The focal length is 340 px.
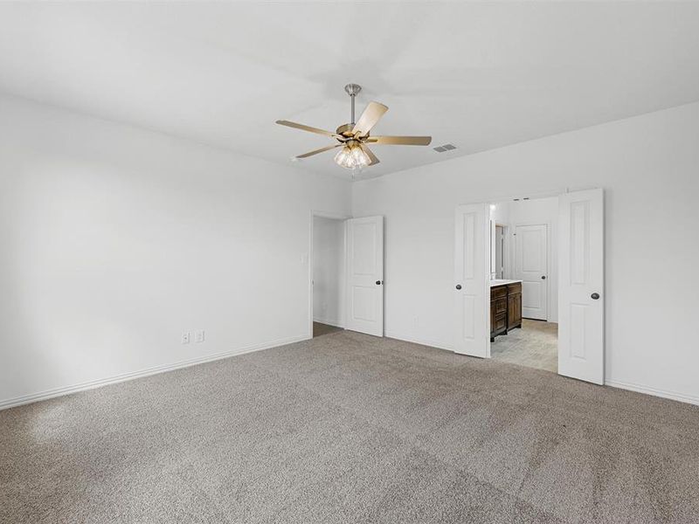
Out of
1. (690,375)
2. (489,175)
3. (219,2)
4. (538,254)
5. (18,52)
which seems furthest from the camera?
(538,254)

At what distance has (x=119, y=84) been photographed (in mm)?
2822

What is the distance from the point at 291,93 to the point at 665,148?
3524mm

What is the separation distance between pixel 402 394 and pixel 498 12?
9.90 feet

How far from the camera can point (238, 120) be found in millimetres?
3498

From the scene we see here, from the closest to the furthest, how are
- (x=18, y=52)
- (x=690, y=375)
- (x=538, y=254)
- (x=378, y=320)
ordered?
(x=18, y=52), (x=690, y=375), (x=378, y=320), (x=538, y=254)

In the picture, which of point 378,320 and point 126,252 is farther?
point 378,320

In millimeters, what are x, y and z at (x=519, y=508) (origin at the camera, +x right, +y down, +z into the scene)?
(880, 1276, 1718)

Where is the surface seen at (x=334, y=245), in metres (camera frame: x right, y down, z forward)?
(-0.30, -0.33, 6.73)

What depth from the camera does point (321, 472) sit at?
2047mm

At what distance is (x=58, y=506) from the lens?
1817mm

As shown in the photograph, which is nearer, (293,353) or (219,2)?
(219,2)

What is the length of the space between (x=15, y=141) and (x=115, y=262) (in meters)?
1.30

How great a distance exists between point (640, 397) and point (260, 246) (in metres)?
4.60

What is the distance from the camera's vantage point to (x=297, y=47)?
2285 millimetres

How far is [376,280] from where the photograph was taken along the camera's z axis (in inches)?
220

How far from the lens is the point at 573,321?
3584 millimetres

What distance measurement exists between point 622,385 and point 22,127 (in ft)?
20.3

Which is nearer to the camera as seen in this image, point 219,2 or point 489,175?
point 219,2

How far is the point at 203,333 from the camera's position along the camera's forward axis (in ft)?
14.0

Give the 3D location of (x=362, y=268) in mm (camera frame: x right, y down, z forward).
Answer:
(222, 111, 5820)

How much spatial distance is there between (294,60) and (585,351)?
390 centimetres

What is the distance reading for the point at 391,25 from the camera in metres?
2.06
